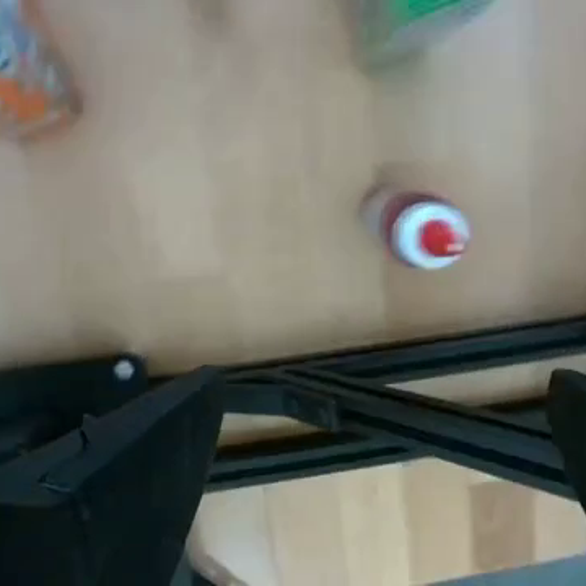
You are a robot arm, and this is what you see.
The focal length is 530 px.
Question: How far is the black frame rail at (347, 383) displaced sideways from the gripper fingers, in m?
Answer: left 0.004 m

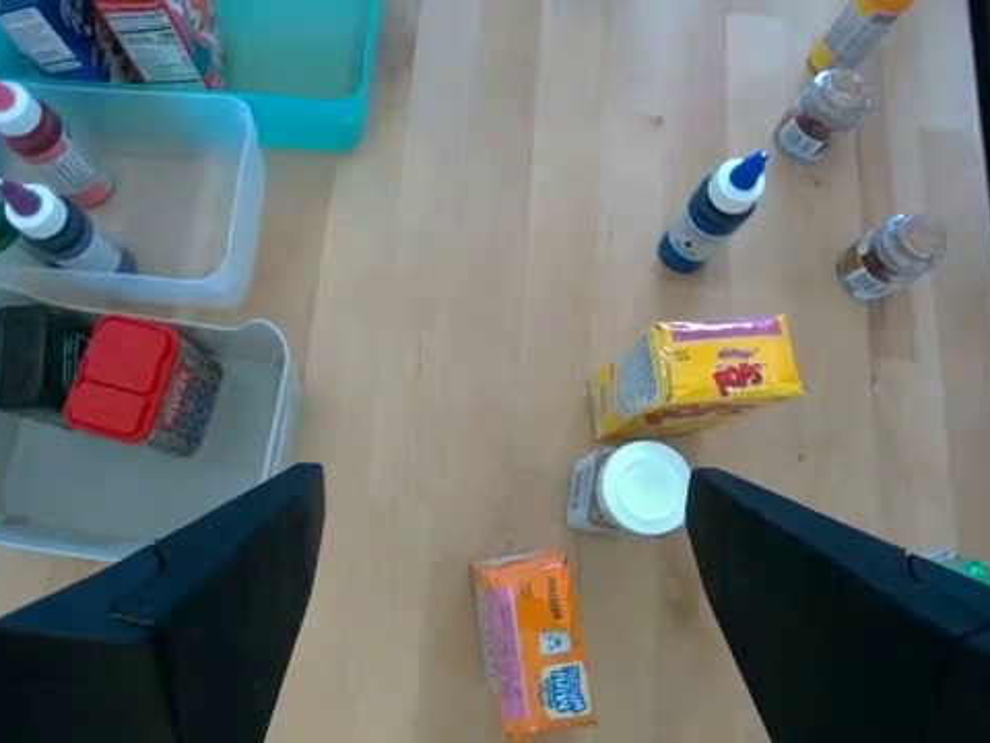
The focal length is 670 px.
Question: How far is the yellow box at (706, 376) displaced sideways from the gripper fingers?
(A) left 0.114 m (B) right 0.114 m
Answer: (B)

